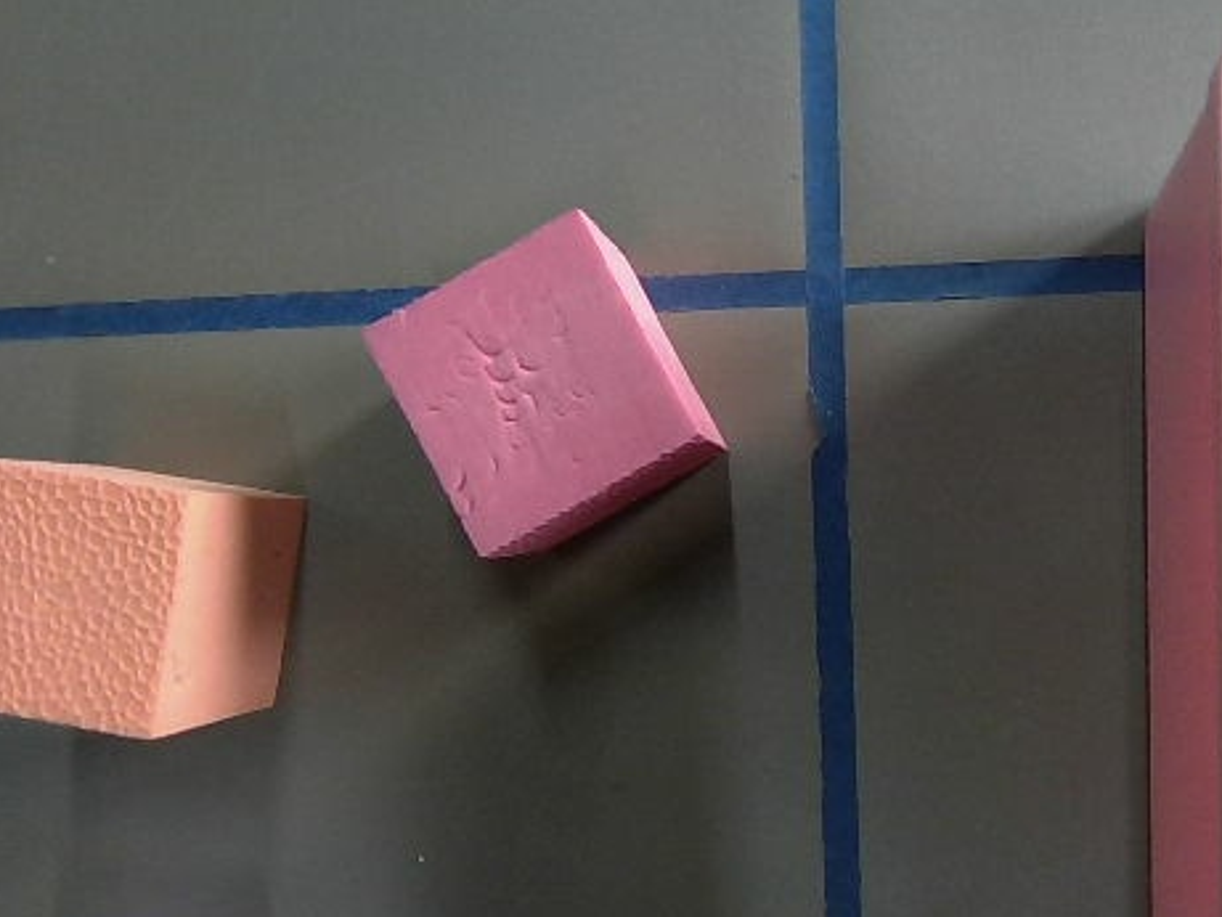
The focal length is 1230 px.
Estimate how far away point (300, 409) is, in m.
0.350
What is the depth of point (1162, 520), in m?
0.313
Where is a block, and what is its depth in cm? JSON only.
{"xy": [110, 600], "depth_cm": 29.0}
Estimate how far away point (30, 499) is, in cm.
29.1
